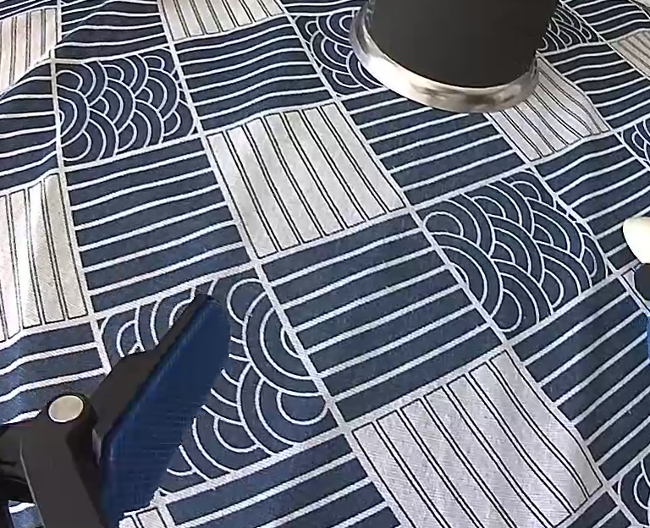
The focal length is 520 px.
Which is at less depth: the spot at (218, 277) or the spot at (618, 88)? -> The closer one is the spot at (218, 277).
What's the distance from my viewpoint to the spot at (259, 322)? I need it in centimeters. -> Close to 20.3 centimetres.
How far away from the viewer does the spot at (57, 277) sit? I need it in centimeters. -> 20.1 centimetres.
